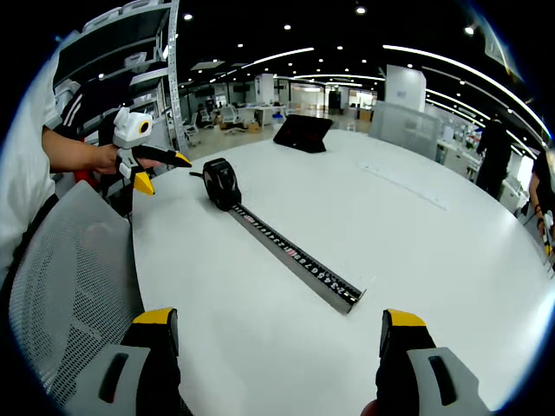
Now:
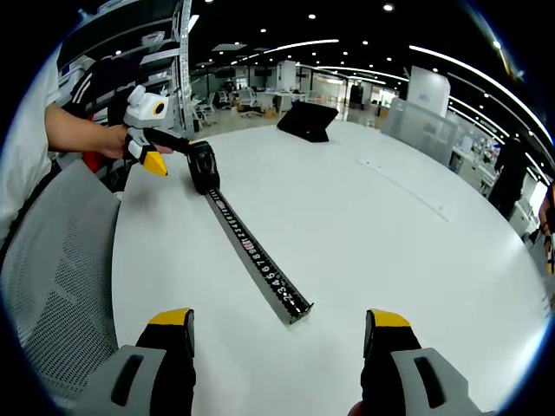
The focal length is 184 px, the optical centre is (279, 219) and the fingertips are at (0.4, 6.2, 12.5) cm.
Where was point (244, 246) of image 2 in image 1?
[288, 254]
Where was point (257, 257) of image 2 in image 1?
[304, 262]
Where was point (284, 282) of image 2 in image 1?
[334, 279]
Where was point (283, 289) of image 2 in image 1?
[335, 285]
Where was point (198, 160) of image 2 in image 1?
[220, 177]
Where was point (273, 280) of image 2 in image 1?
[324, 278]
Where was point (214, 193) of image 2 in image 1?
[238, 209]
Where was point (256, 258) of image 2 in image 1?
[302, 263]
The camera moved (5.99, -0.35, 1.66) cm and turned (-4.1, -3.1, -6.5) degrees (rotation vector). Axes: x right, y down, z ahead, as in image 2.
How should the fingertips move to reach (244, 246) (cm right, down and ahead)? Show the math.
Match in image 1: (288, 254)
Lens distortion: small
With the camera's turn undone = (288, 254) rotated by (4.1, 3.1, 6.5) degrees = (295, 242)
Shift in x = 295 - 244 = 51 px
Pixels from centre = 295 - 279 = 16 px
Depth = (focal length · move right - pixels from centre · move ahead) / shift = (184 · 5.99 - 16 · 1.66) / 51 = (1102.16 - 26.56) / 51 = 1075.6 / 51 = 21.1 cm
Right of the camera ≈ -4.2 cm
Down from the camera ≈ 3.1 cm
From the fingertips = (right, down, depth) - fingertips = (-4.2, 3.1, 21.1) - (0.4, 6.2, 12.5) = (-4.6, -3.1, 8.6) cm
Would closing now pinch that exact spot? no
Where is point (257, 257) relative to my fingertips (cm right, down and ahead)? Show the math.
Match in image 1: (304, 262)
Lens distortion: small
With the camera's turn undone = (304, 262) rotated by (4.1, 3.1, 6.5) degrees = (309, 252)
Shift in x = 309 - 257 = 52 px
Pixels from centre = 309 - 279 = 30 px
Depth = (focal length · move right - pixels from centre · move ahead) / shift = (184 · 5.99 - 30 · 1.66) / 52 = (1102.16 - 49.8) / 52 = 1052.36 / 52 = 20.2 cm
Right of the camera ≈ -2.5 cm
Down from the camera ≈ 4.3 cm
From the fingertips = (right, down, depth) - fingertips = (-2.5, 4.3, 20.2) - (0.4, 6.2, 12.5) = (-2.9, -1.9, 7.7) cm
Would closing now pinch that exact spot? no
